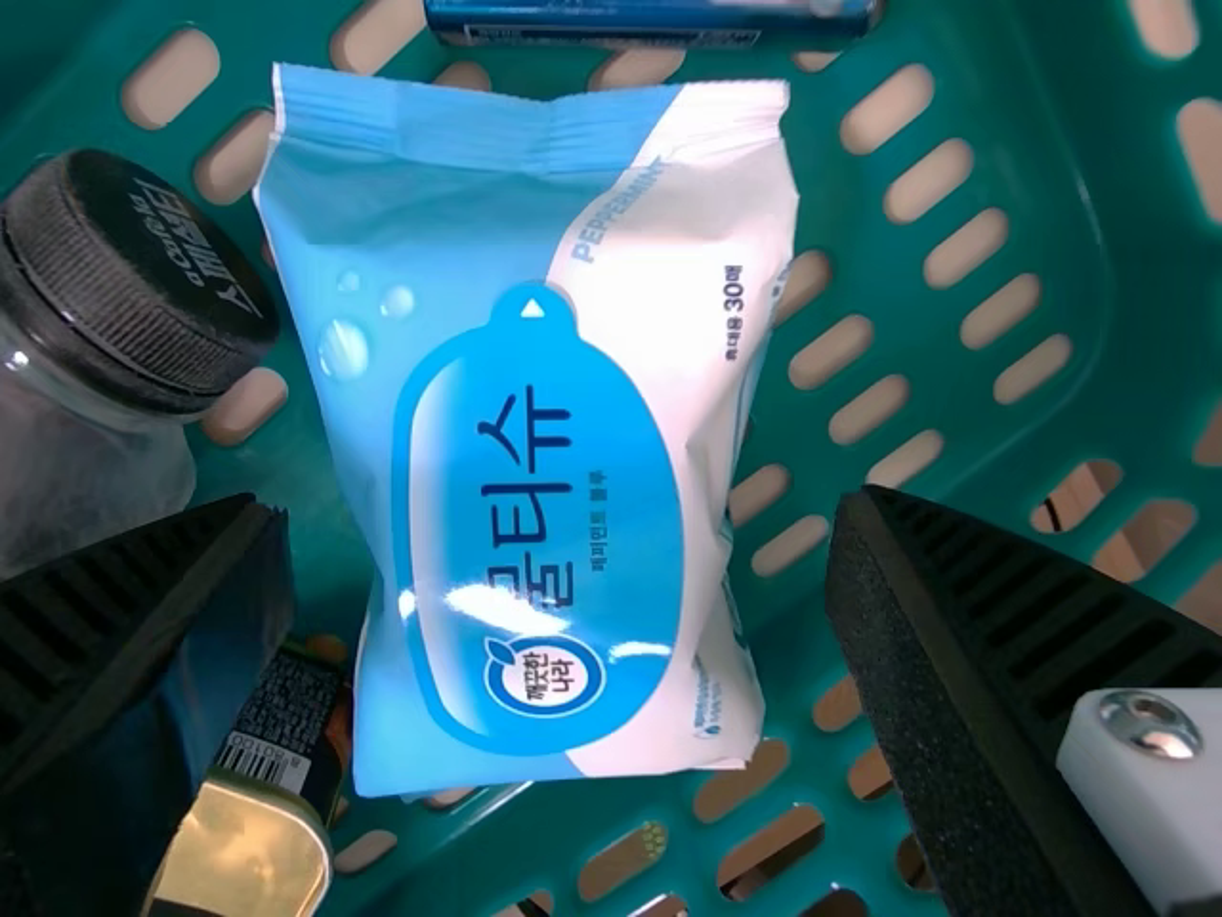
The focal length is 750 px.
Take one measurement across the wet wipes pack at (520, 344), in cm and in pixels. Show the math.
Actual span ≈ 12.0 cm
Edge pixels: (505, 781), (529, 101)
Span in the image = √((529 − 505)² + (781 − 101)²) = 680 px
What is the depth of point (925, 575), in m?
0.093
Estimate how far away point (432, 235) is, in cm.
10.9
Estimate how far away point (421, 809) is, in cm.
20.3
